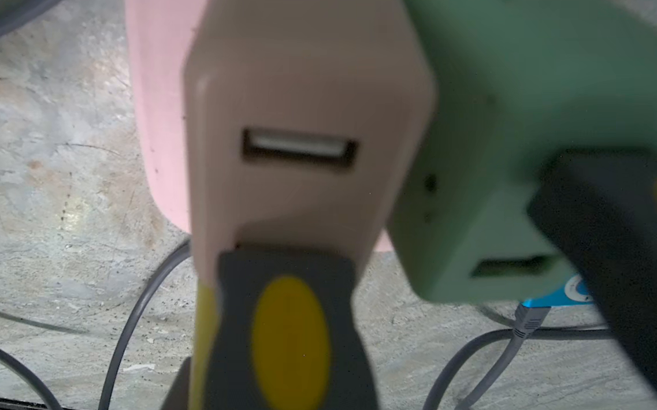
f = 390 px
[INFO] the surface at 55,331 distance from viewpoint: 20.2 centimeters
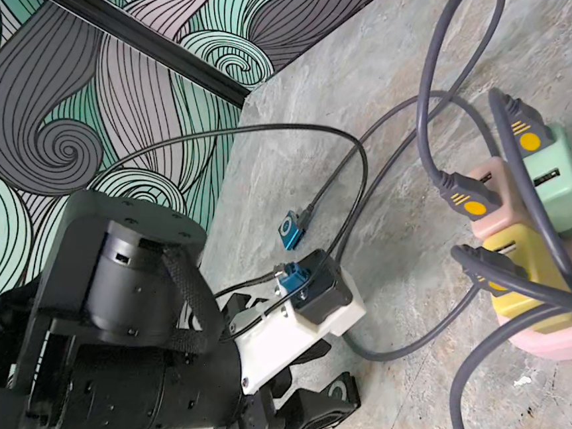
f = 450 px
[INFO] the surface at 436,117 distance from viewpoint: 39.9 centimeters
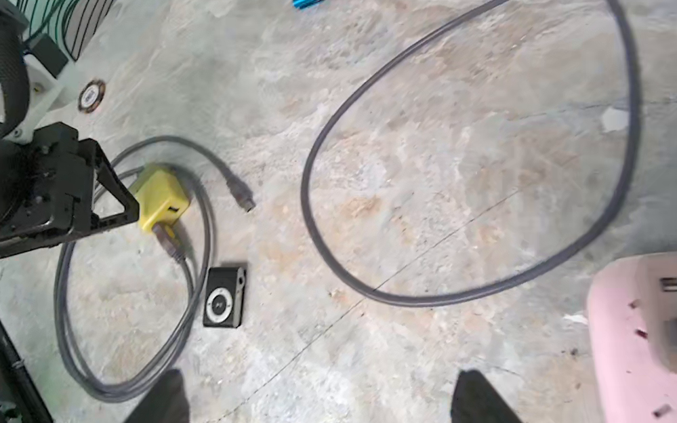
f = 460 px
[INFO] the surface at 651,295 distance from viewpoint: 20.4 centimeters
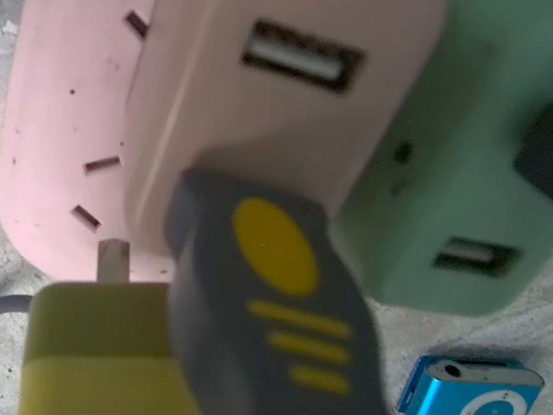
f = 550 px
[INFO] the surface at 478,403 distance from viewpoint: 22.3 centimeters
